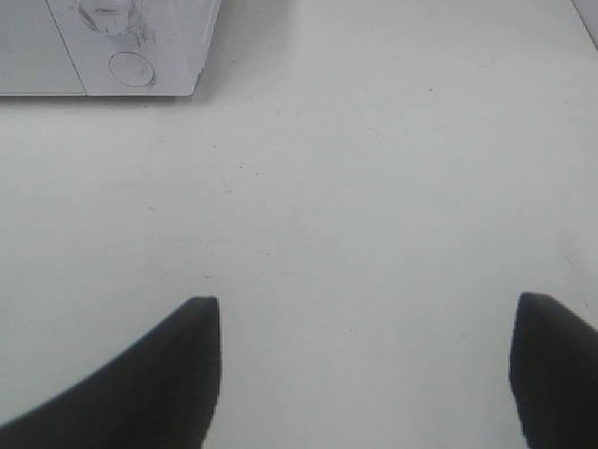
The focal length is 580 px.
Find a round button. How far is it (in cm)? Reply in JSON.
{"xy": [132, 69], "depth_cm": 48.9}
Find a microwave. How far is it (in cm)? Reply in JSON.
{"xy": [106, 13], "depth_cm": 43.1}
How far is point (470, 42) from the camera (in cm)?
60.8
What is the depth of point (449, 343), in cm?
37.8
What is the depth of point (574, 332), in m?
0.10
